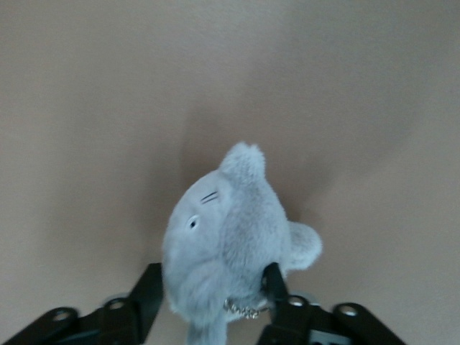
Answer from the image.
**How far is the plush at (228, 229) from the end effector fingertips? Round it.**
The gap is 4 cm.

